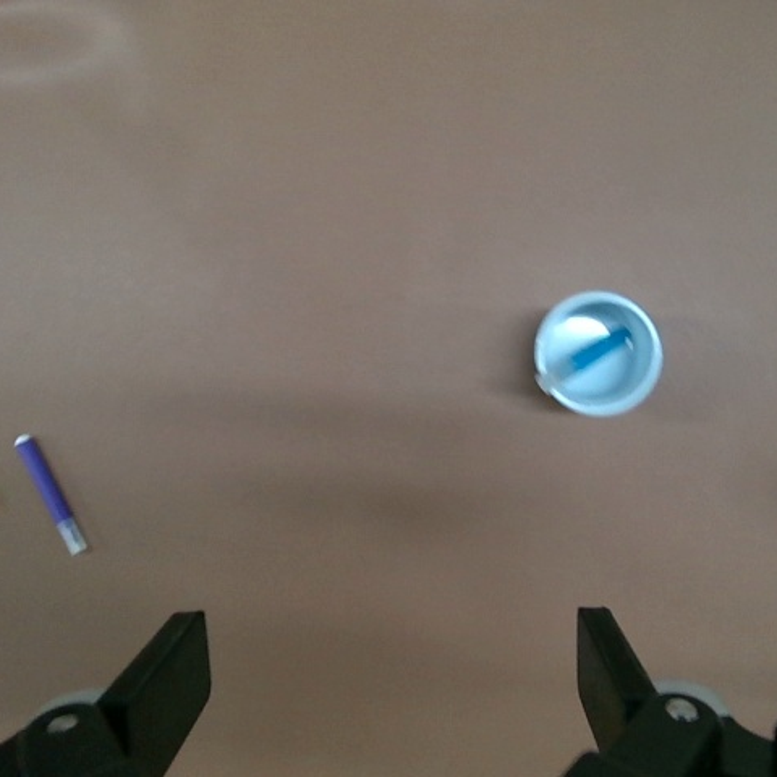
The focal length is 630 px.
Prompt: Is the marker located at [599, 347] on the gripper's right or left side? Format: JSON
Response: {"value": "right"}

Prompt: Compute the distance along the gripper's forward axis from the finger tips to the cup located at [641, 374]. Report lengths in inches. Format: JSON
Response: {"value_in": 12.7}

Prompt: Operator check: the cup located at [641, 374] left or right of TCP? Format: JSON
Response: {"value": "right"}

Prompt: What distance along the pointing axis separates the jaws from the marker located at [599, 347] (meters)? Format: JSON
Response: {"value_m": 0.382}

